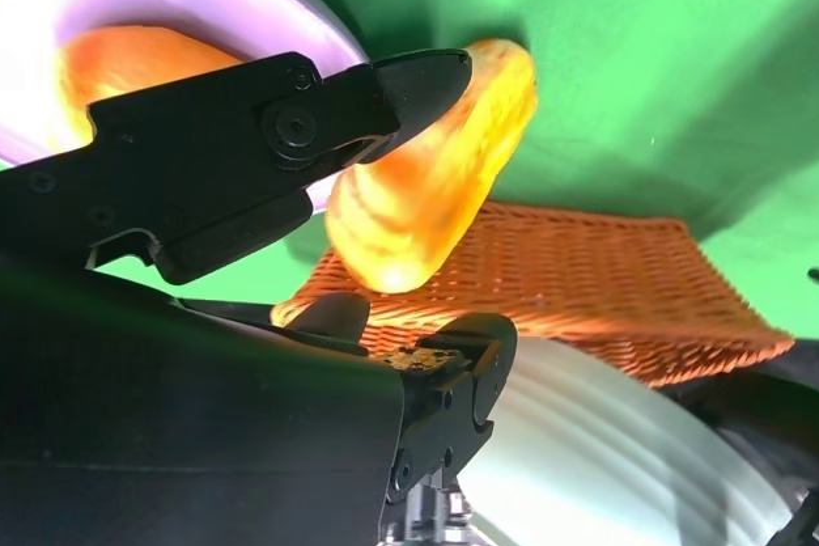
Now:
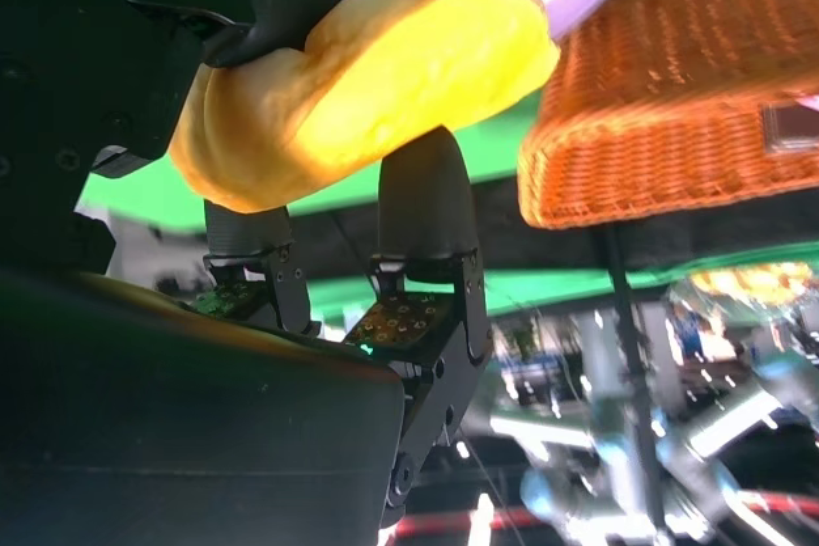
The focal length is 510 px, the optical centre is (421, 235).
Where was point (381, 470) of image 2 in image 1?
on the gripper
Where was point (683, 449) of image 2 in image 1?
out of view
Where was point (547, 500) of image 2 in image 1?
out of view
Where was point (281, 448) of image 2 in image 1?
on the gripper
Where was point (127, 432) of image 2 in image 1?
on the gripper
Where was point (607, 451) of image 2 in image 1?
out of view
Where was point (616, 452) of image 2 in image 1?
out of view
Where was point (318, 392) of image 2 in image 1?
on the gripper
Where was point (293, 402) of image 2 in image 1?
on the gripper
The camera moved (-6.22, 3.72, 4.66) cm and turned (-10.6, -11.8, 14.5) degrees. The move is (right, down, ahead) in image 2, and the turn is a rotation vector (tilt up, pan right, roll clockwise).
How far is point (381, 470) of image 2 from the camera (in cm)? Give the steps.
Same point in image 1: it moves with the camera, so can't triangulate
Depth by eye ≈ 7.3 cm
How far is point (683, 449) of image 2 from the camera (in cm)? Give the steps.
Same point in image 1: out of view, so can't triangulate
Depth by eye ≈ 142.1 cm
